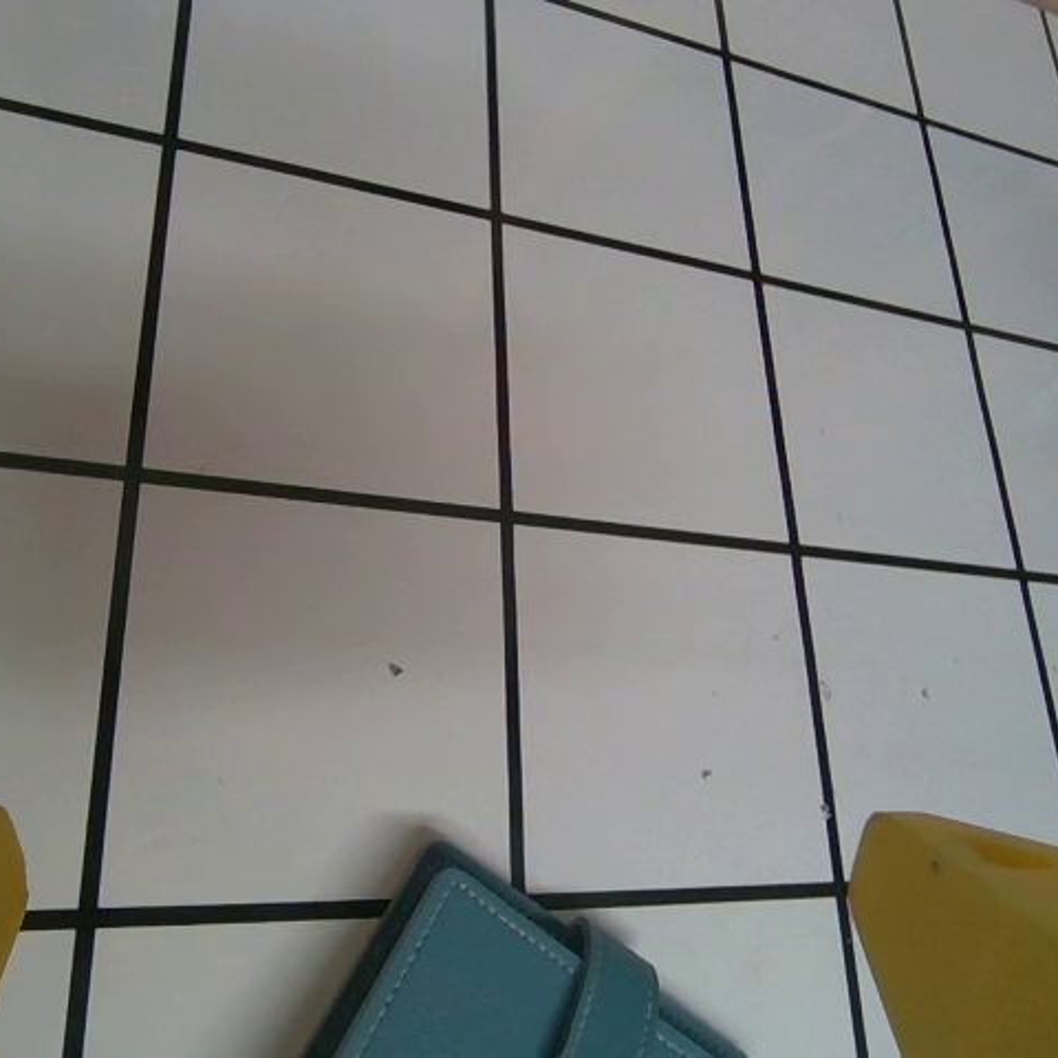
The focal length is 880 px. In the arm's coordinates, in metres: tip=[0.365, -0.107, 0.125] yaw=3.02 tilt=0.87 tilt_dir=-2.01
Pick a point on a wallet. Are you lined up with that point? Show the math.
Wallet: pixel (466, 970)
Going straight down, the gripper lands at: (253, 849)
Offset right in the image ~ 0.045 m
Offset up in the image ~ -0.025 m
Image right, in the arm's axes = (cos(yaw), sin(yaw)) = (cos(3.02), sin(3.02)) = (-0.993, 0.121)
Image up, in the arm's axes = (-sin(yaw), cos(yaw)) = (-0.121, -0.993)
Move = offset right * image right + offset up * image up = 0.045 * (-0.993, 0.121) + (-0.025) * (-0.121, -0.993) = (-0.042, 0.030) m
Target = tip + move = (0.365, -0.107) + (-0.042, 0.030) = (0.323, -0.077) m
Distance to move = sqrt((-0.042)**2 + 0.030**2) = 0.052 m
Lined up (within 0.02 m)? 0.052 >= 0.02, so no
